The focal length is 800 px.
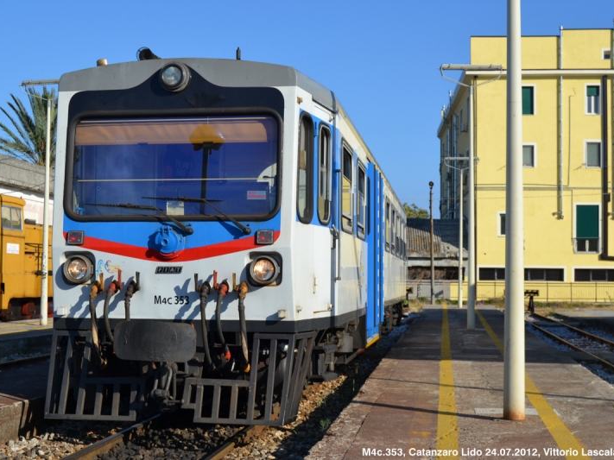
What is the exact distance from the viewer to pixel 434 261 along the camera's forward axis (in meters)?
50.0

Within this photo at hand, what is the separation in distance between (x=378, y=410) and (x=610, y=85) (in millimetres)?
40497

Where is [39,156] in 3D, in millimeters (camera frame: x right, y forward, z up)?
(-10963, 32613, 3006)

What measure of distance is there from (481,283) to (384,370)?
113 feet

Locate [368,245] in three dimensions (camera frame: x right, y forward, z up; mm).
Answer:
(847, 11077, -215)

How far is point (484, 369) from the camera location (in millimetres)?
11667

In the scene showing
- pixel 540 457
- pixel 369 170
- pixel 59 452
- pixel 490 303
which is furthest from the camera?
pixel 490 303

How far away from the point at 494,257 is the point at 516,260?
1513 inches

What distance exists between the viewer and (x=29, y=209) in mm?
26530

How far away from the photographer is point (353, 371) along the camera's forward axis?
43.1ft

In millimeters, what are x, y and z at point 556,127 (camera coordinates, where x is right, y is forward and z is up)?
(13804, 44503, 5685)

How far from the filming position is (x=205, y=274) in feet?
23.0

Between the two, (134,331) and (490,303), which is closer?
(134,331)

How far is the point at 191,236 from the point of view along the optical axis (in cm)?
706

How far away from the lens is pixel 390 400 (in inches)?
351

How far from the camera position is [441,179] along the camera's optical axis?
2707 inches

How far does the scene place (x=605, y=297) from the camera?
43917 millimetres

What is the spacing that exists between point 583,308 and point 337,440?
120ft

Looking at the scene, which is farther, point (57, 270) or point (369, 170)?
point (369, 170)

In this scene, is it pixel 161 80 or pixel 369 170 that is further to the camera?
pixel 369 170

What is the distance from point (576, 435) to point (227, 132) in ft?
13.3

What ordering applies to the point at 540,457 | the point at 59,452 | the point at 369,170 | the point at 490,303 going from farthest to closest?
the point at 490,303 → the point at 369,170 → the point at 59,452 → the point at 540,457

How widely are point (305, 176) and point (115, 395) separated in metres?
2.58
